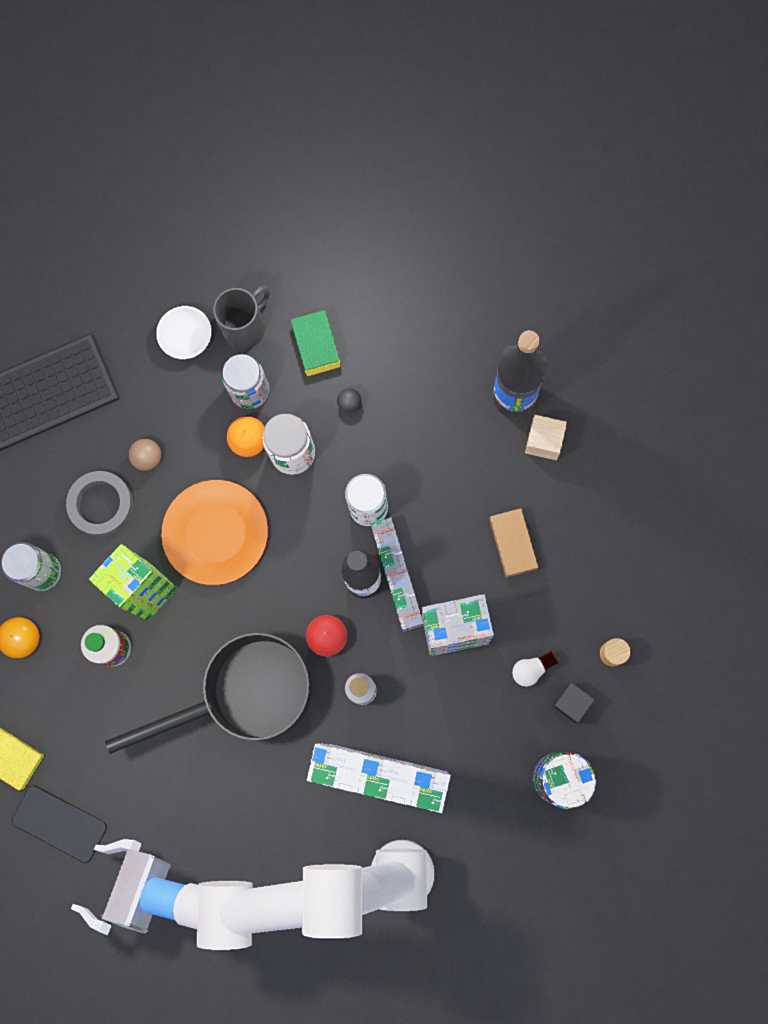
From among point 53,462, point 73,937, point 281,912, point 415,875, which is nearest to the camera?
point 281,912

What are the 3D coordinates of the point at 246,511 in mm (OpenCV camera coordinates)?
(-236, -1, 2083)

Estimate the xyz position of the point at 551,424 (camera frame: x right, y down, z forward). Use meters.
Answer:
(0.283, -0.148, 2.048)

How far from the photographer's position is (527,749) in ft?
6.57

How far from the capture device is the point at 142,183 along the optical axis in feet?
7.27

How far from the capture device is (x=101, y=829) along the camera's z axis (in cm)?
199.0

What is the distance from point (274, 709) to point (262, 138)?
103.7 cm

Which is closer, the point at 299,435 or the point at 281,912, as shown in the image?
the point at 281,912

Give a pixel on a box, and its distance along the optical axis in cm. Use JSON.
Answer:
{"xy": [457, 625], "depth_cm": 187.9}

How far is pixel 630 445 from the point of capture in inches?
82.44

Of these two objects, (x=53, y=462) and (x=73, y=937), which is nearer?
(x=73, y=937)

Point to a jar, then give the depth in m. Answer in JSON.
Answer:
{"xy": [245, 381], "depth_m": 2.024}

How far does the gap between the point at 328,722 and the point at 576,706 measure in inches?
16.15

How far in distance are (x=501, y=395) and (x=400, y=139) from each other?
0.55m

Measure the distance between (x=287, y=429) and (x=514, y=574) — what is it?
1.481ft

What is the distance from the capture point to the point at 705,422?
209.8 centimetres

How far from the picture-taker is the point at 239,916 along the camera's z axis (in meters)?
1.68

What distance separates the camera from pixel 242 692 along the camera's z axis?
2.03 meters

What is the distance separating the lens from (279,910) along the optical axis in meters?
1.63
